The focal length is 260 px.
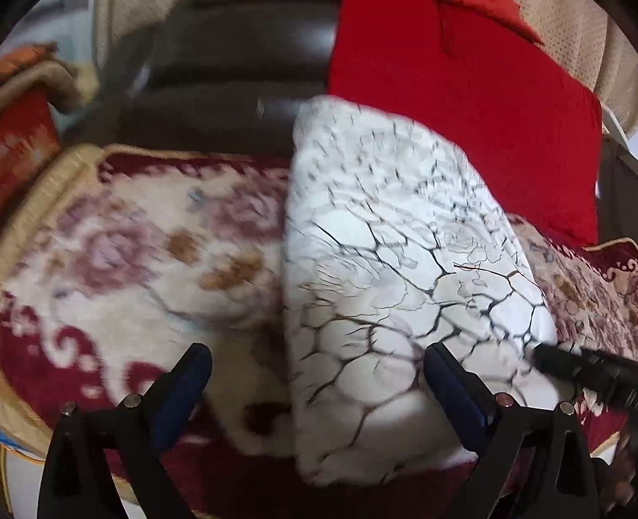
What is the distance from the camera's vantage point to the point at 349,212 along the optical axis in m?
0.195

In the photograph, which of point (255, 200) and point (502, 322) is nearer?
point (502, 322)

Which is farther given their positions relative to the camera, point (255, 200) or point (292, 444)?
point (255, 200)

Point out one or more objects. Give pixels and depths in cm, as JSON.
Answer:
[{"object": "white garment", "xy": [393, 276], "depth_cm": 16.0}, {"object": "red cushion", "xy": [464, 106], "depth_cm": 40.8}, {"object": "floral plush blanket", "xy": [138, 255], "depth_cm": 24.5}]

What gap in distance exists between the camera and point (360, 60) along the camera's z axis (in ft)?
1.284

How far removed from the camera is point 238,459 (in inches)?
5.44

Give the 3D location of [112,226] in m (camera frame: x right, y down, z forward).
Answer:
(-0.281, -0.048, 0.272)

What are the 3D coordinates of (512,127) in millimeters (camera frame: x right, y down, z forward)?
(434, -302, 408)

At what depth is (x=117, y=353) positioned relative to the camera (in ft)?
0.547

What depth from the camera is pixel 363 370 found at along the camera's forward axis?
0.401ft

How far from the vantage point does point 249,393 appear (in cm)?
17.1

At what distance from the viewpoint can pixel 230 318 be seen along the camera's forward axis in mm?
212

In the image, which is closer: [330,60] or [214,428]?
[214,428]

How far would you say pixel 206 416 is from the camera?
154mm

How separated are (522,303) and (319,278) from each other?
0.457 feet

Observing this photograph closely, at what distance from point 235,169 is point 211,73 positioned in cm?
25.0

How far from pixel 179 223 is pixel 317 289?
22.7 cm

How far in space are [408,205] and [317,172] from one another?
3.36 inches
